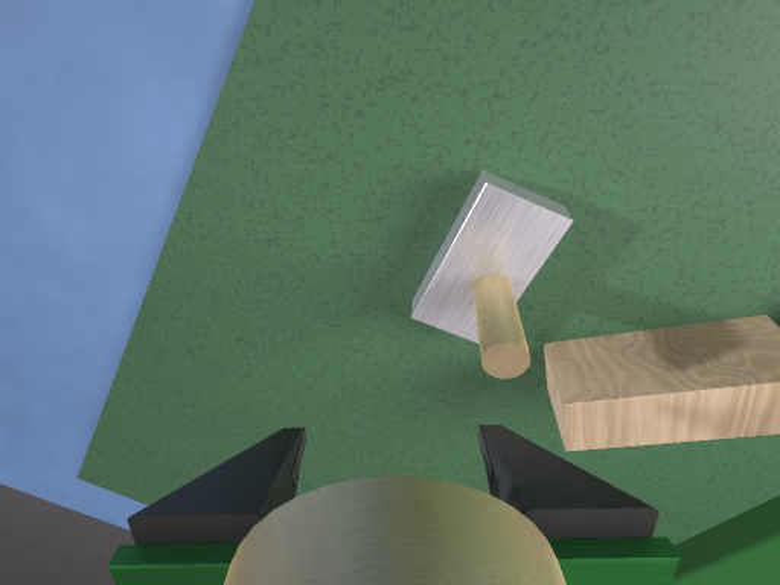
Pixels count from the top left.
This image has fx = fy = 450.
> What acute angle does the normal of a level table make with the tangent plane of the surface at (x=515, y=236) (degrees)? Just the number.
90
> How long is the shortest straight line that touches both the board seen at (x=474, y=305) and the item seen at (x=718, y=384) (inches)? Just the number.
1.5
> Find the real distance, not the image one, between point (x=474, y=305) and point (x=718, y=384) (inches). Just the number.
4.7
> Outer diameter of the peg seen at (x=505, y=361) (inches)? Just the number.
0.8
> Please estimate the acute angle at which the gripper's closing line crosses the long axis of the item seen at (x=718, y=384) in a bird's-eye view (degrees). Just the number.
13
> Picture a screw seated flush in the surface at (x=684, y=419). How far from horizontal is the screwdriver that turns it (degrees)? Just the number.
90
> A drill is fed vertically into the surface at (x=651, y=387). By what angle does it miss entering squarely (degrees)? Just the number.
89
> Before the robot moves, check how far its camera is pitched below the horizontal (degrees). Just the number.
56
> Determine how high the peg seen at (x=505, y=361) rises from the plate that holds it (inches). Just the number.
2.1
